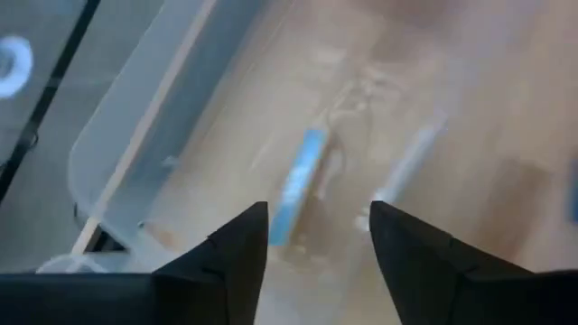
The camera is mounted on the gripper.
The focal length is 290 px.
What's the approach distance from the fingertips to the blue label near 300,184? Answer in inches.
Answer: 3.3
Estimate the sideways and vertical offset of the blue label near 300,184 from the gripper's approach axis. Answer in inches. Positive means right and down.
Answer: (-0.2, 0.9)
